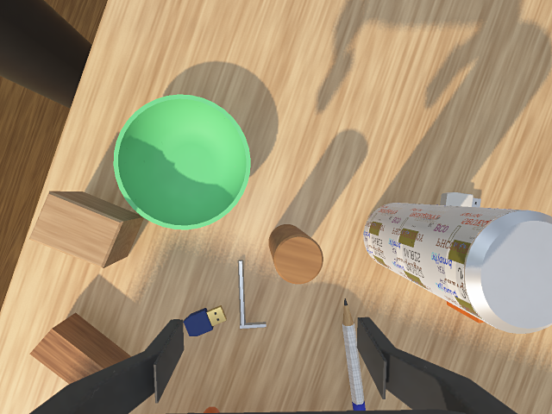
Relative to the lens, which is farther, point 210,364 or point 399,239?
point 210,364

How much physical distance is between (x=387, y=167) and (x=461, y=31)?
0.127m

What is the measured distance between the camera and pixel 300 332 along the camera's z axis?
0.265m

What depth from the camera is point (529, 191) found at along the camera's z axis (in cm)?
27.4

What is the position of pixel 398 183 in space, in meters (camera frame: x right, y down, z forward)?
(0.100, -0.020, 0.266)

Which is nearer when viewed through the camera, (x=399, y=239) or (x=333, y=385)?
(x=399, y=239)

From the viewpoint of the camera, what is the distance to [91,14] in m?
0.739

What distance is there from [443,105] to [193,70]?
20.4 centimetres

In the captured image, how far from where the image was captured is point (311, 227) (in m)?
0.262

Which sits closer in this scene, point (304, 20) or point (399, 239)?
point (399, 239)

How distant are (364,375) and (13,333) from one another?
28.1cm

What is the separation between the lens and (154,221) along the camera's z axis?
22.2 centimetres

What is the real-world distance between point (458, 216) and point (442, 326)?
158 mm

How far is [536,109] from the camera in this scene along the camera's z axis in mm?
272

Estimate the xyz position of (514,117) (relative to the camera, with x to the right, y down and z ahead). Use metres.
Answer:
(0.200, -0.075, 0.271)

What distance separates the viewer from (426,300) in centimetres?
27.1

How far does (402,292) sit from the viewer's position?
0.885 ft
